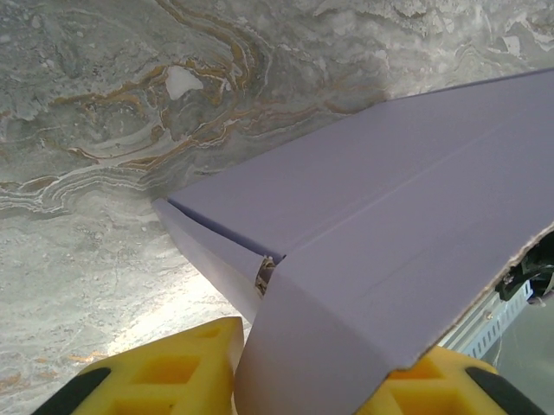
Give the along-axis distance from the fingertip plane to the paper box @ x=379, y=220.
approx. 0.02 metres
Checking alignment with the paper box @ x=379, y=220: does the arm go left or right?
right
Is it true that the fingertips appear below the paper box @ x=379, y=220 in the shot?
yes
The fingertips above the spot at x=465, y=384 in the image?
yes
